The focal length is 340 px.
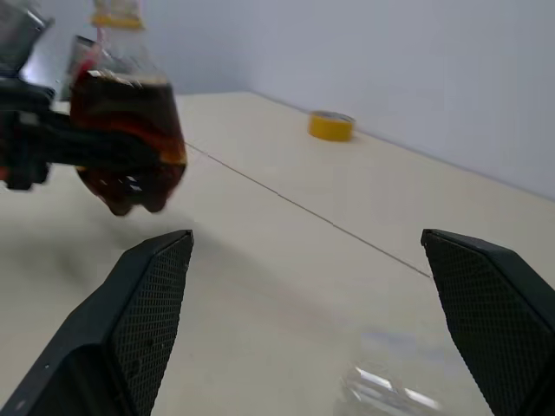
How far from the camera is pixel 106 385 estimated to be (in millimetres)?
60

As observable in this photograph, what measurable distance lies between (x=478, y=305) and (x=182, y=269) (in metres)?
0.072

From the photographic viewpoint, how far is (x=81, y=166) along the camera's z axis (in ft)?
0.737

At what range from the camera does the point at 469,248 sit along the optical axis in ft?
0.265

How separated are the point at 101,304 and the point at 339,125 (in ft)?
2.006

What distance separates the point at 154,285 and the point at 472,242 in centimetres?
7.5

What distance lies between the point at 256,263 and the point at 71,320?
0.751 ft

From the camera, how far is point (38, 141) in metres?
0.201

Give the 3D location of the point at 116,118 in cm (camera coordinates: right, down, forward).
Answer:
(-10.0, -5.8, 21.5)

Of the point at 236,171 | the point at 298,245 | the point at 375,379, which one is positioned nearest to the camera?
the point at 375,379

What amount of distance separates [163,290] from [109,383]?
0.073 feet

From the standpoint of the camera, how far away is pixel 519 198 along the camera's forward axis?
1.687 feet

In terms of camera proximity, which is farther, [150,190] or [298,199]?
[298,199]

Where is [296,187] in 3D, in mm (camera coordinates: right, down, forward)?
(28, -28, 431)

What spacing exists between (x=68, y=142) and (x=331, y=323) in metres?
0.207

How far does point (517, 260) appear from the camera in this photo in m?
0.073

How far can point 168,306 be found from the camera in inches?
3.22

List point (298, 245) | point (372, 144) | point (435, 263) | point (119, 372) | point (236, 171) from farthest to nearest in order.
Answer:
1. point (372, 144)
2. point (236, 171)
3. point (298, 245)
4. point (435, 263)
5. point (119, 372)

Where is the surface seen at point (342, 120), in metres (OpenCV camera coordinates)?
(0.129, -0.168, 0.640)

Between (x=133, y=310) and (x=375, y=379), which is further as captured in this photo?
(x=375, y=379)

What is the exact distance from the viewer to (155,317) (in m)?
0.074

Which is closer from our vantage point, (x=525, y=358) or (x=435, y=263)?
(x=525, y=358)

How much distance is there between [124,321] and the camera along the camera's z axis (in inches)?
2.41
